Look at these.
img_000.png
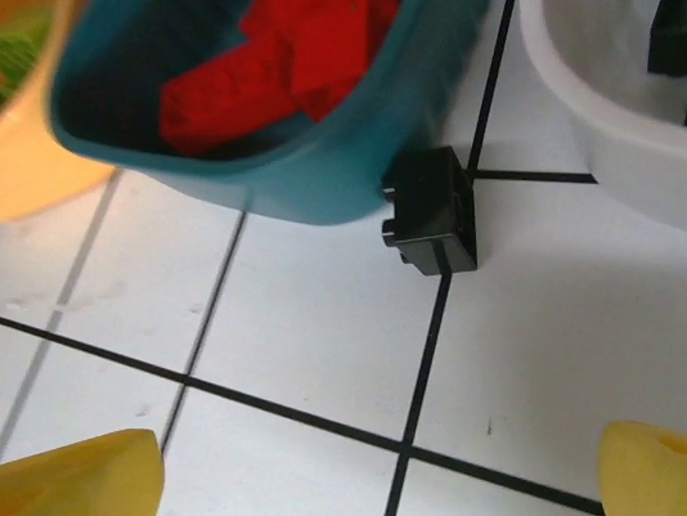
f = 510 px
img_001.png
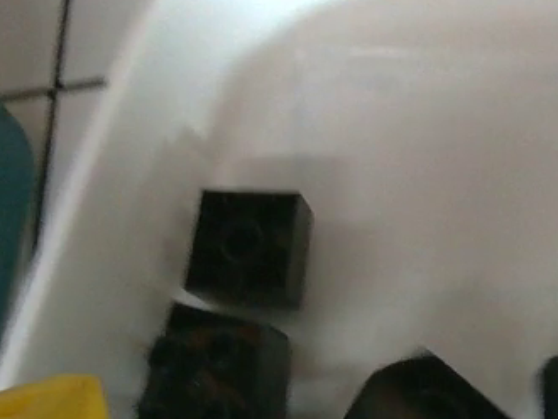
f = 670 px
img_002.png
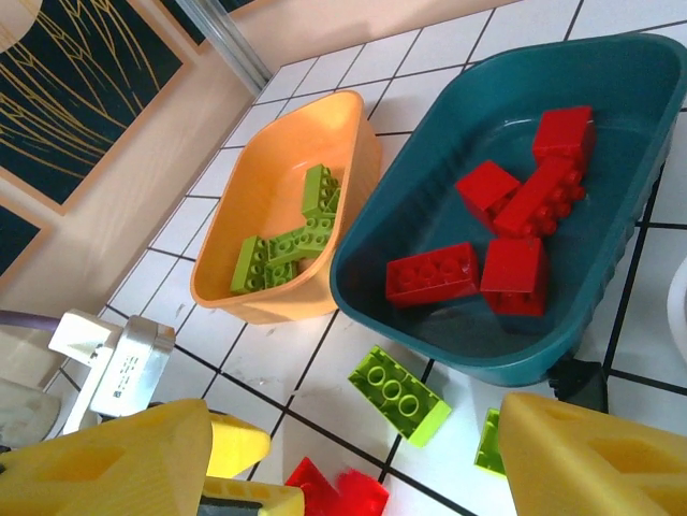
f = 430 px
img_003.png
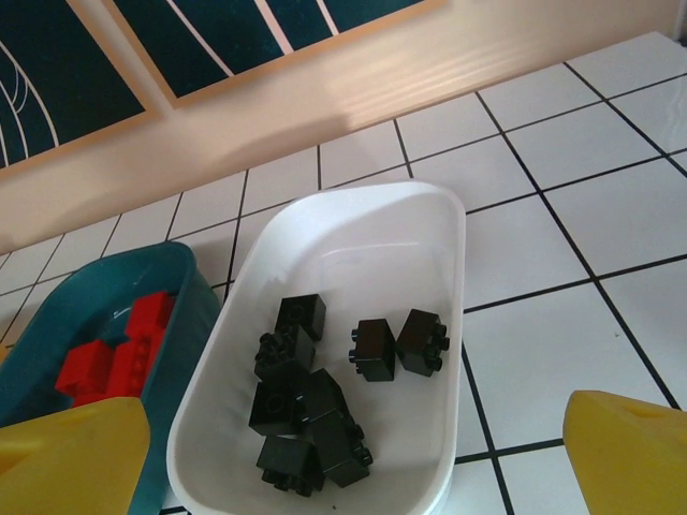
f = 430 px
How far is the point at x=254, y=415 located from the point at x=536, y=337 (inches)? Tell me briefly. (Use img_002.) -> Roughly 8.8 inches.
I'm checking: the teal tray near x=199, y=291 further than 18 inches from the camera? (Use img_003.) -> no
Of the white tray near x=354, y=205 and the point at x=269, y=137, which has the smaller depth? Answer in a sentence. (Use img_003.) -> The white tray near x=354, y=205 sits closer.
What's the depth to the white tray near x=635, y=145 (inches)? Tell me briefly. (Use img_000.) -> 4.0 inches.
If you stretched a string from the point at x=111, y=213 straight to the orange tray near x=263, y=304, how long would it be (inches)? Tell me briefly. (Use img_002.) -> Roughly 17.9 inches.
